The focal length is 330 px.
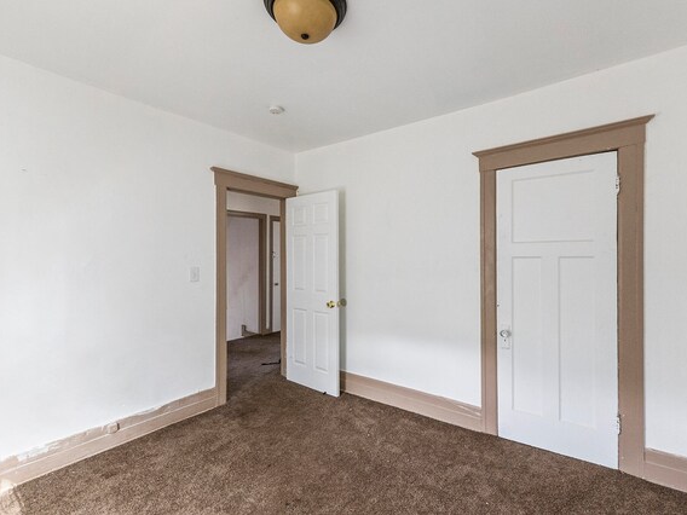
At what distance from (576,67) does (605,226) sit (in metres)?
1.01

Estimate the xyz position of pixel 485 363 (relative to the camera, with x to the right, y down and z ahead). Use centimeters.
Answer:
(108, 80, 246)

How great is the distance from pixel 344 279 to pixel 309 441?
4.91ft

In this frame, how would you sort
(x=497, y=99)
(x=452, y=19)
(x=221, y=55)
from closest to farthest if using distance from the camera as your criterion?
(x=452, y=19) < (x=221, y=55) < (x=497, y=99)

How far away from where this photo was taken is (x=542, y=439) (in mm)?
2241

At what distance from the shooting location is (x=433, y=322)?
2.77m

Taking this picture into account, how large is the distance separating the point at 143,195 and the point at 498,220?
2.70 meters

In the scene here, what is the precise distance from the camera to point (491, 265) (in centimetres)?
244

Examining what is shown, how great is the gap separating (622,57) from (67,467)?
4273 mm

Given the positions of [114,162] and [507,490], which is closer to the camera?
[507,490]

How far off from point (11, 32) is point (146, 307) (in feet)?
5.86

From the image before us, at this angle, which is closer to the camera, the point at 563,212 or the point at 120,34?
the point at 120,34

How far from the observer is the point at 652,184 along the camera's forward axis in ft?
6.19

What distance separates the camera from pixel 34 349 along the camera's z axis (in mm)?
2133

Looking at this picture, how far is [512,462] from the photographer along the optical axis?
211 cm

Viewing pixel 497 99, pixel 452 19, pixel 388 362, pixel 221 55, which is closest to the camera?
pixel 452 19

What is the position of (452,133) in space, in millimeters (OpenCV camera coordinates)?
(896, -1009, 2664)

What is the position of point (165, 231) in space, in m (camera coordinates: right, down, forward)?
(-1.43, -0.21, 2.73)

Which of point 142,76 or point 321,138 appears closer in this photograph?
point 142,76

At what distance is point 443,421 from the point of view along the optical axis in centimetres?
267

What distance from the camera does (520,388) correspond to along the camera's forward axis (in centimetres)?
233

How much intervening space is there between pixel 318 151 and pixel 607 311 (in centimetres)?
289

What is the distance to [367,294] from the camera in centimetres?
321
